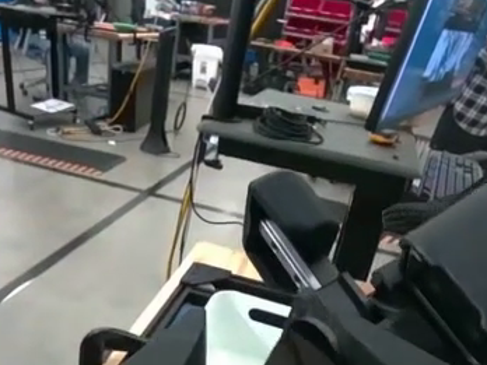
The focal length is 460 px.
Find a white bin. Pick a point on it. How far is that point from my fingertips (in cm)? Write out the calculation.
Where the fingertips would meet: pixel (271, 328), depth ≈ 11.0 cm
White bin: pixel (205, 53), depth ≈ 483.5 cm
Forward = object depth − fingertip depth = 483.5 − 11.0 = 472.5 cm
Right of the fingertips ≈ -27.0 cm
Down from the fingertips ≈ -210.9 cm
Straight-line distance = √(forward² + right² + down²) = √(472.5² + (-27.0)² + (-210.9)²) = 518.1 cm
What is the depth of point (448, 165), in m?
1.075
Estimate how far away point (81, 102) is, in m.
4.118
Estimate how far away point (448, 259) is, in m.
0.131
